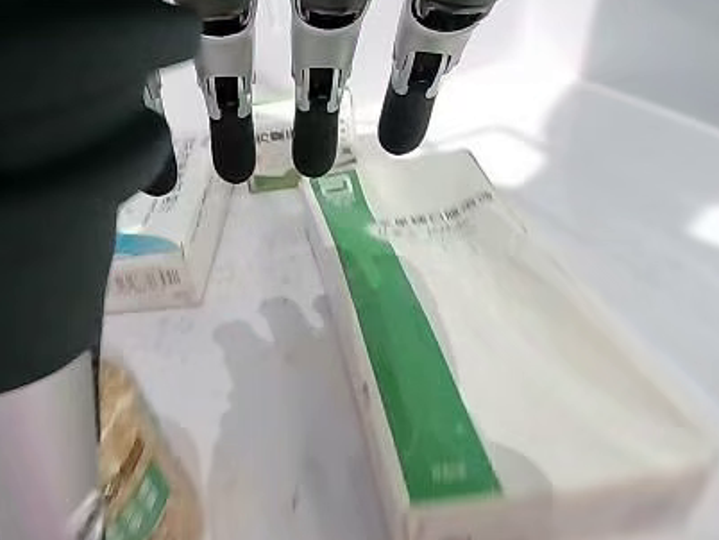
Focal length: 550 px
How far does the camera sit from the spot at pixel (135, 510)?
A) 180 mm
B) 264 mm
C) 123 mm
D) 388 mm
C)
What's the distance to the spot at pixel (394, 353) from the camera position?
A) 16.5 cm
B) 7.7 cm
A)
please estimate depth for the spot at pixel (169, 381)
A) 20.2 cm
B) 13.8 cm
A)
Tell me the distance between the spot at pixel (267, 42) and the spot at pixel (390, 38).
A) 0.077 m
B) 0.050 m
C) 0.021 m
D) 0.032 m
A)
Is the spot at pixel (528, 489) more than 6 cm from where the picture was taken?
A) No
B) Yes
B)
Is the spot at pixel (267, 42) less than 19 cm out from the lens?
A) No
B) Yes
A)
